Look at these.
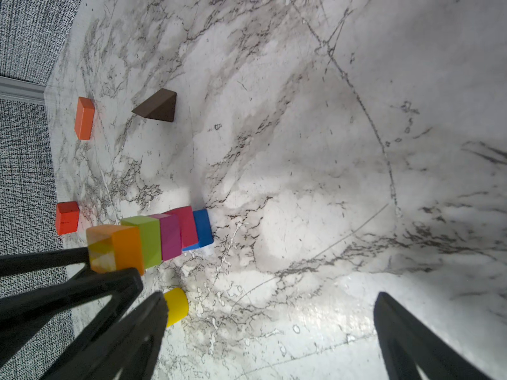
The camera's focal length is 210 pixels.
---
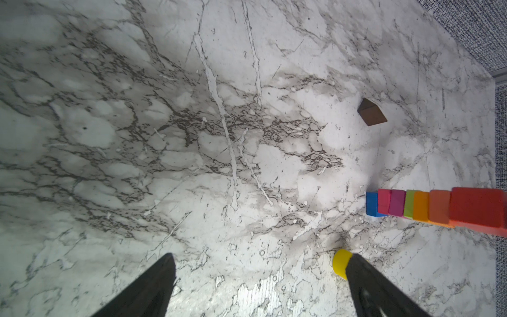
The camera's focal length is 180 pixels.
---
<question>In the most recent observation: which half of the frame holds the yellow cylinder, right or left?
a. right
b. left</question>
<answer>a.</answer>
